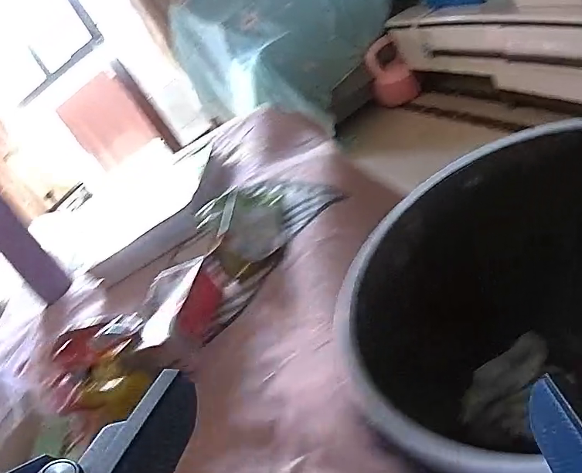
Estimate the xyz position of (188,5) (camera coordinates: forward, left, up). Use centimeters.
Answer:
(203.0, 51.1, 108.4)

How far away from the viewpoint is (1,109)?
10.693 ft

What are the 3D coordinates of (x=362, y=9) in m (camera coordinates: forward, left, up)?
(1.569, -0.235, 0.821)

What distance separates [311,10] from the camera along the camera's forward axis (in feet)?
5.215

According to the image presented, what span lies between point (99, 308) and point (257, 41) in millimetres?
1417

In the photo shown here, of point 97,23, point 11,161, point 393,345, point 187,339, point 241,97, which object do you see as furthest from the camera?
point 11,161

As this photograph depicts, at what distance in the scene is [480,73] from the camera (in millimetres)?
1289

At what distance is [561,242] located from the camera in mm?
260

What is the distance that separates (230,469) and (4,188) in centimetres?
402.1

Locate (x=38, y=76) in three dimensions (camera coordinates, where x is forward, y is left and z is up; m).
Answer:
(3.318, 2.088, 1.281)

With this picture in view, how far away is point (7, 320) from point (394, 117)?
1.404m

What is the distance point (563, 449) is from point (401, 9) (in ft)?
5.791

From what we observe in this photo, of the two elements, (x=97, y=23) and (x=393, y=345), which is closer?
(x=393, y=345)

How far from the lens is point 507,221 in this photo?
0.269 metres

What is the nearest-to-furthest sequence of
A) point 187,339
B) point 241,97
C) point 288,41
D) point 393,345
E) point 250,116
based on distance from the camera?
point 393,345, point 187,339, point 250,116, point 288,41, point 241,97

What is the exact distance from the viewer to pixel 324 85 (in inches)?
65.21

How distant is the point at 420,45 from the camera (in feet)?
4.851

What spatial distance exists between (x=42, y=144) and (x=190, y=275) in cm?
381.6

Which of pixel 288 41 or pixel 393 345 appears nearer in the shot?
pixel 393 345

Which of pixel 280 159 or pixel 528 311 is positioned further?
pixel 280 159

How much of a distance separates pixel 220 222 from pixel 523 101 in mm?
1172

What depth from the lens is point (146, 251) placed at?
0.494 m

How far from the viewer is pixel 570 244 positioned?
25.7 cm
